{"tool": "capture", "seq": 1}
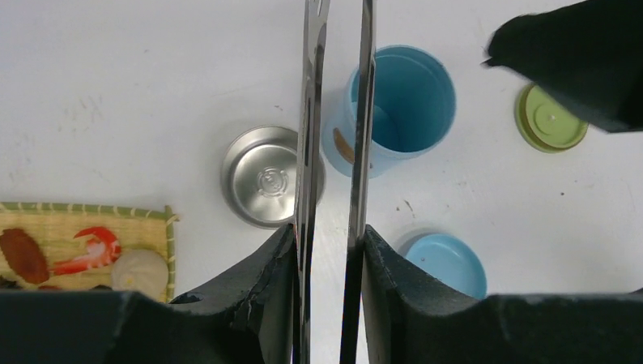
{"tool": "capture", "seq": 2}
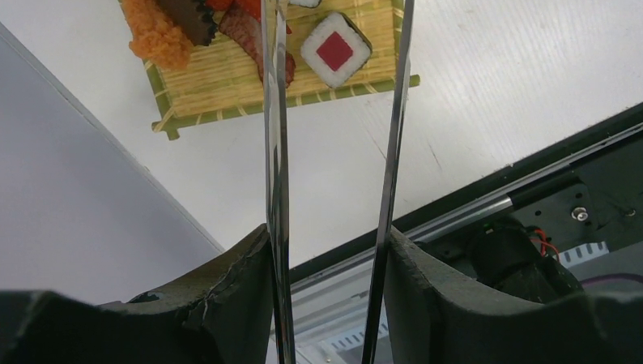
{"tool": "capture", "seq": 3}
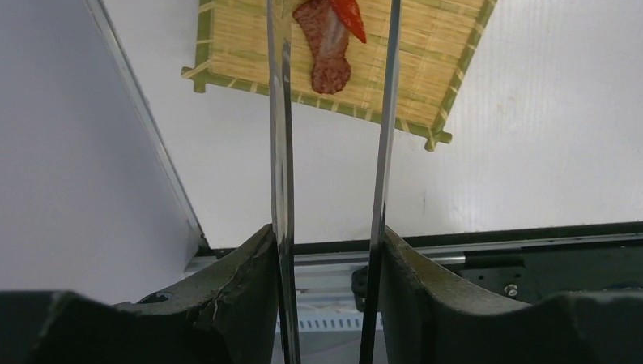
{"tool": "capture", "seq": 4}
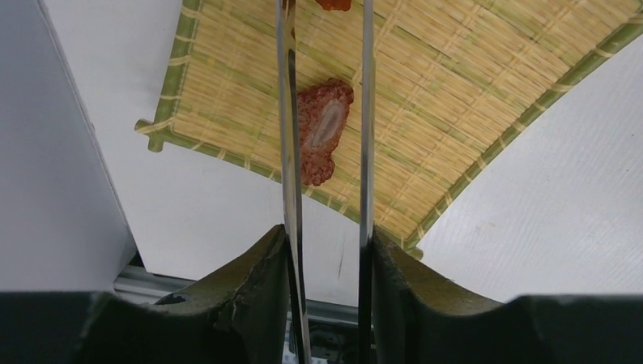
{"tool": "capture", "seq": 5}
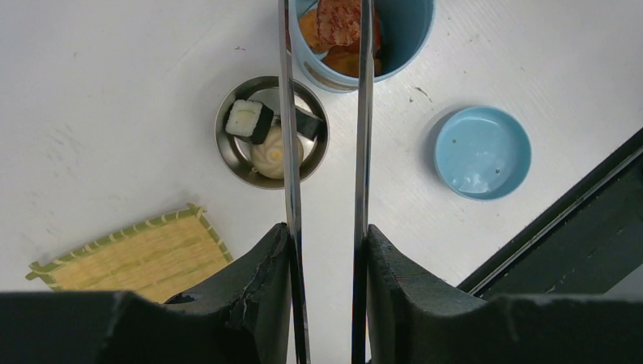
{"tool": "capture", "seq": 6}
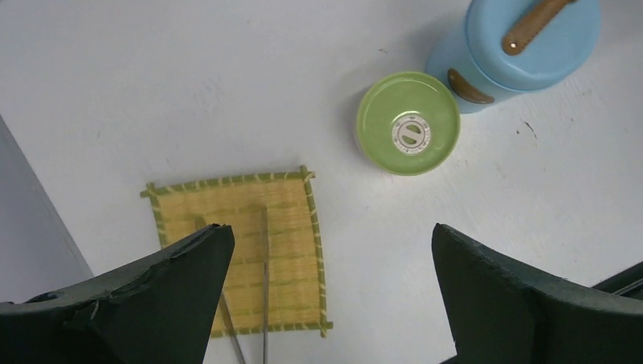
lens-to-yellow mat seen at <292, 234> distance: 46.0 centimetres
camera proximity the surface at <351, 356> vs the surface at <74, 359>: The surface at <74, 359>
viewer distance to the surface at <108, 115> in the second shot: 32.7 centimetres
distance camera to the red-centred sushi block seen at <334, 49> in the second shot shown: 25.5 centimetres
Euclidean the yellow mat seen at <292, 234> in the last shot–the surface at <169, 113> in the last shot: 22.7 centimetres
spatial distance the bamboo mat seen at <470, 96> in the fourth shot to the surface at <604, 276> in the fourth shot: 22.2 centimetres
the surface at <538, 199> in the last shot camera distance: 45.3 centimetres
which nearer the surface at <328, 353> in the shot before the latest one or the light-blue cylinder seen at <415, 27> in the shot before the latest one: The light-blue cylinder seen at <415, 27> in the shot before the latest one
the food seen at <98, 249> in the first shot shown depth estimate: 39.4 centimetres
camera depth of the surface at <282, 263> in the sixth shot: 46.4 centimetres
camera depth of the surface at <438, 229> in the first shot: 46.9 centimetres
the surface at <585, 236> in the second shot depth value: 36.3 centimetres
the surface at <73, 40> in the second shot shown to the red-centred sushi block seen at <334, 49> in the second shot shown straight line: 22.0 centimetres
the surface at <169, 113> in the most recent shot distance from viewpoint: 46.9 centimetres
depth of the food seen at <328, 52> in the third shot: 27.1 centimetres
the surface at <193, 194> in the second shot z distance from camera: 36.6 centimetres
